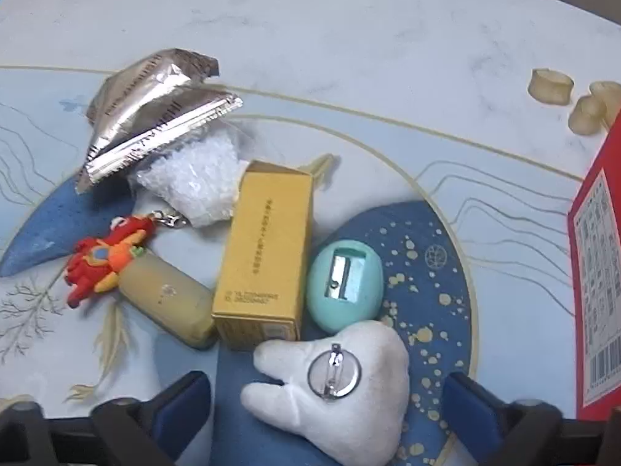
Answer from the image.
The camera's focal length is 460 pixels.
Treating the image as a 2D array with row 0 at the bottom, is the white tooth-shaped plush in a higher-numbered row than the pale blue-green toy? no
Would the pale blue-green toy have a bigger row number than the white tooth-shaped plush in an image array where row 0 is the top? no
